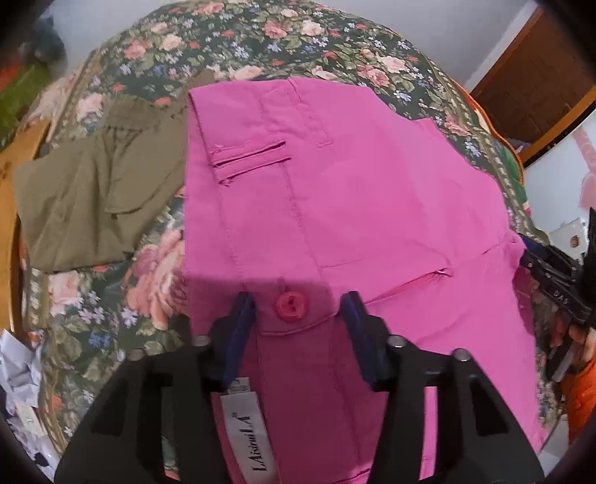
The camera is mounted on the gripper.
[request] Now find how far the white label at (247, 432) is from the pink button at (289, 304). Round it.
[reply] Approx. 7 cm.
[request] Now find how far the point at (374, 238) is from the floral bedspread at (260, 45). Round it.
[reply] Approx. 39 cm.
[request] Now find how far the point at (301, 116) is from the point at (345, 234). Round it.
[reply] Approx. 9 cm.
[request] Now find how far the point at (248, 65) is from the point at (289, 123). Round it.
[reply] Approx. 26 cm.
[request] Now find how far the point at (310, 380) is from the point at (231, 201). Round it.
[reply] Approx. 11 cm.
